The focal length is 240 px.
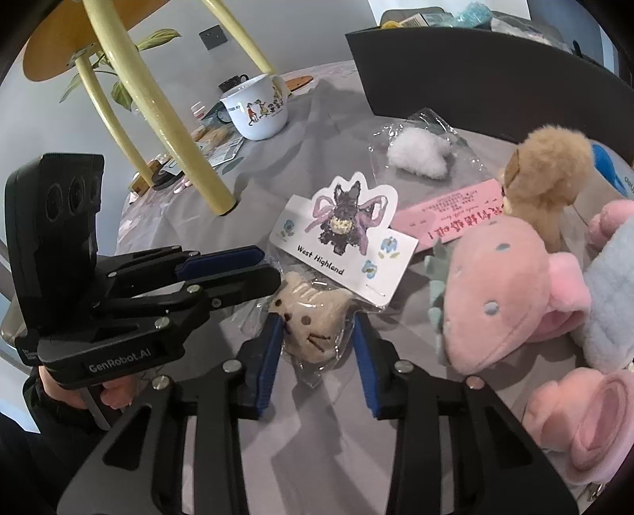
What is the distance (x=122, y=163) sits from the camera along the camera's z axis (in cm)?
54.7

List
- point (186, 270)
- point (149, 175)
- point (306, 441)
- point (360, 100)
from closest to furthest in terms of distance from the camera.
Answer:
point (306, 441)
point (186, 270)
point (360, 100)
point (149, 175)

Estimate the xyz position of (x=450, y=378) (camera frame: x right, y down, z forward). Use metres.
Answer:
(0.064, 0.059, 0.096)

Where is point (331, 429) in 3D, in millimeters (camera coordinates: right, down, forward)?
(6, 86, 100)

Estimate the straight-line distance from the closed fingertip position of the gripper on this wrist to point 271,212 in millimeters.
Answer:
114

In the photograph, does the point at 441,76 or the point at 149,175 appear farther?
the point at 149,175

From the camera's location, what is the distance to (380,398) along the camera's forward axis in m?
0.066

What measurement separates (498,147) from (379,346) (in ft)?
0.711

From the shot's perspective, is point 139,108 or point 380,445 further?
point 139,108

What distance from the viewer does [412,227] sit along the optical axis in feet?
0.455

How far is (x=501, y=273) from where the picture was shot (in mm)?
65

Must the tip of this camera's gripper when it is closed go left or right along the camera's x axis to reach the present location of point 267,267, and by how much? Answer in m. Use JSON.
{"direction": "left", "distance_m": 0.028}

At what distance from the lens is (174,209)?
30.3 centimetres

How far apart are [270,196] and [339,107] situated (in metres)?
0.204

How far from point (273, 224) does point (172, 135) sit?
0.136 metres

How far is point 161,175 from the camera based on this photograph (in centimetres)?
40.4

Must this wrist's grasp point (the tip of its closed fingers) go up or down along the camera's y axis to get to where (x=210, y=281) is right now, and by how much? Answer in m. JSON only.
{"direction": "up", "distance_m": 0.024}

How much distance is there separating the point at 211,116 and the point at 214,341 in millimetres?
504

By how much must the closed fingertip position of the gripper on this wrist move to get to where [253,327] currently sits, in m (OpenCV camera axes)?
(-0.044, 0.009, 0.020)

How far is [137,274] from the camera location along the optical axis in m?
0.127

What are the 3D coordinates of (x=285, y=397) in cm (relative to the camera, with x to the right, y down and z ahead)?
(-1.8, 7.7, 11.8)

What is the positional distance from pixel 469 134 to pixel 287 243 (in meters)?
0.212

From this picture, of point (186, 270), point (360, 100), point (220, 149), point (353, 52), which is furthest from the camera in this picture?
point (220, 149)

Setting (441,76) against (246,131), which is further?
(246,131)

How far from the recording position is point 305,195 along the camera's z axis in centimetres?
19.8

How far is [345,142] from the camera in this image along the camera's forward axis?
23.9 cm

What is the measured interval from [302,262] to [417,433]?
0.381 ft
